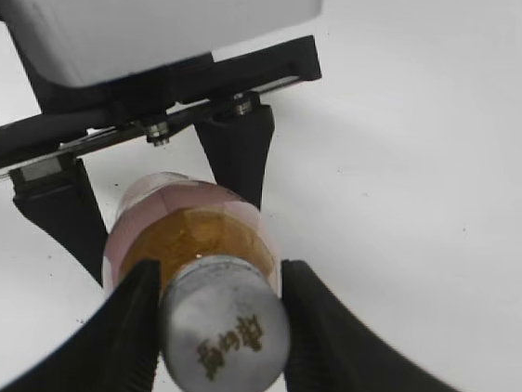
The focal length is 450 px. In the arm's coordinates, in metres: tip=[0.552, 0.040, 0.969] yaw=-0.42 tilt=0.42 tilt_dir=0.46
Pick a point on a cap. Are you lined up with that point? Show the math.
Cap: at (225, 342)
Spot straight below the gripper: (222, 297)
Error right in the image ≈ -0.007 m
Error up in the image ≈ -0.002 m
Image right, in the arm's axes = (cos(yaw), sin(yaw)) = (cos(-0.42), sin(-0.42)) = (0.913, -0.408)
Image up, in the arm's axes = (-sin(yaw), cos(yaw)) = (0.408, 0.913)
Move = error right × image right + error up × image up = -0.007 × (0.913, -0.408) + (-0.002) × (0.408, 0.913) = (-0.007, 0.001) m
Target = tip + move = (0.552, 0.040) + (-0.007, 0.001) = (0.545, 0.041) m
Length of the move = √((-0.007)² + 0.001²) = 0.007 m
Lined up (within 0.02 m)? 0.007 < 0.02, so yes
